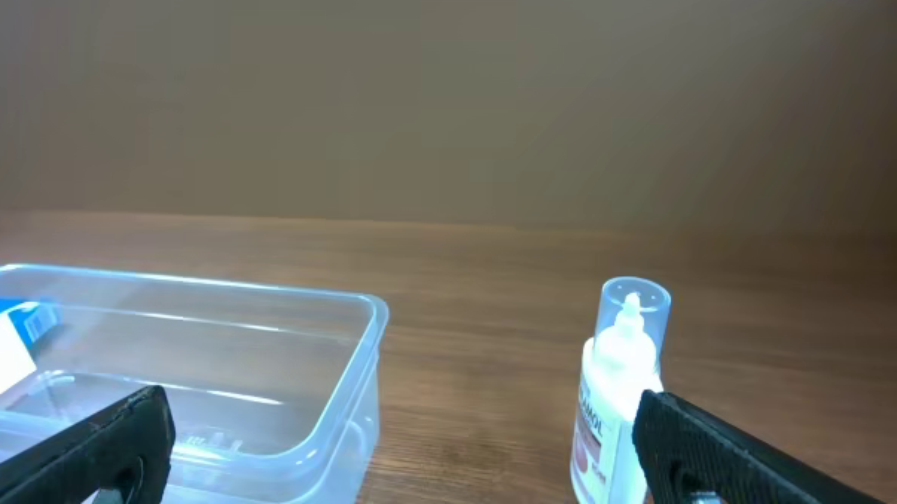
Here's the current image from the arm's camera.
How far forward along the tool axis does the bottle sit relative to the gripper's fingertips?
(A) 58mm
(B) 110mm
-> (B)
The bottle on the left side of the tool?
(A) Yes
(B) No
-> (B)
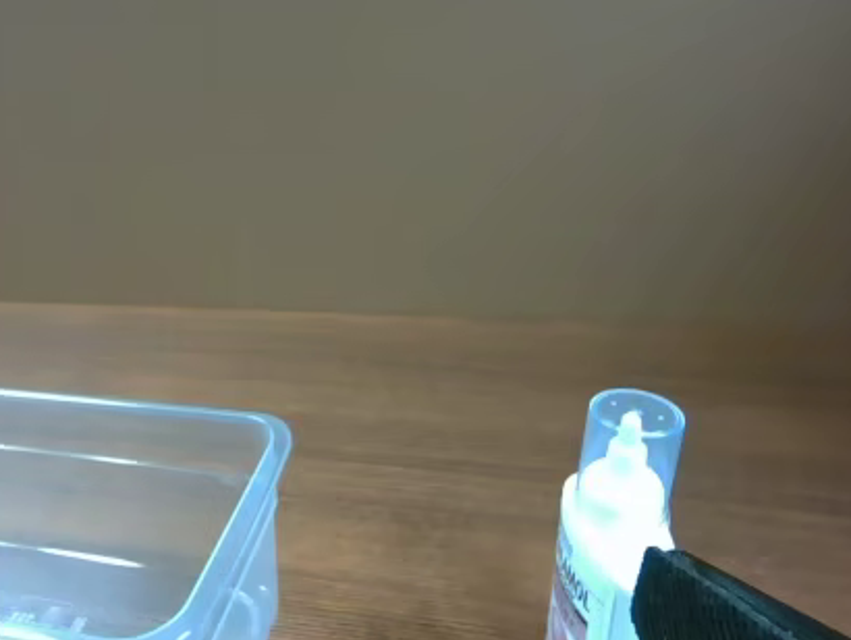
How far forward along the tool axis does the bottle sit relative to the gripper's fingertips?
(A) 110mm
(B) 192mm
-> (A)
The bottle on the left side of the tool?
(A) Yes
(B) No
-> (B)
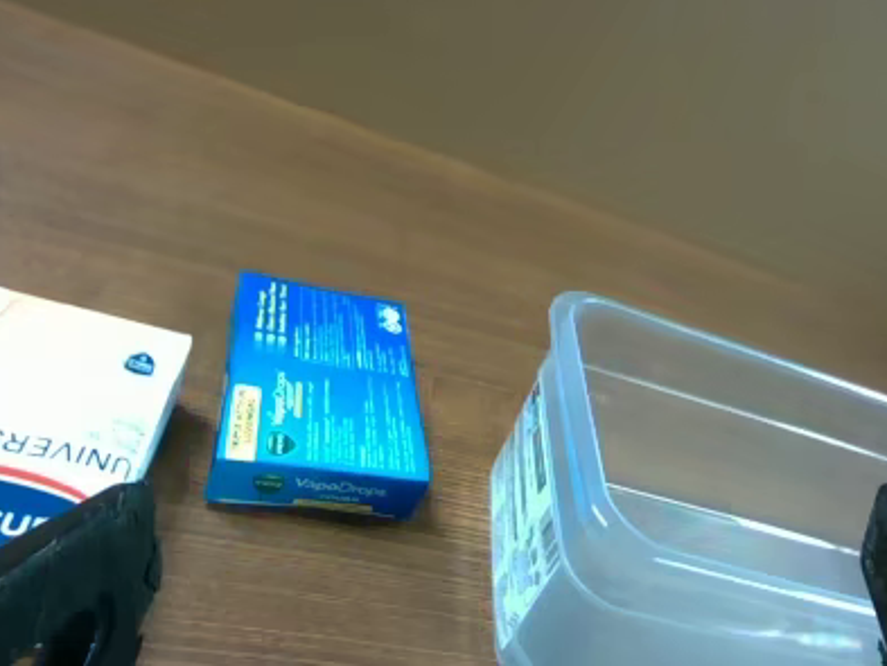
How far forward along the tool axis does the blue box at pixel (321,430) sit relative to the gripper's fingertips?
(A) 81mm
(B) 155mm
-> (B)
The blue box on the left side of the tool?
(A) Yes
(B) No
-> (A)
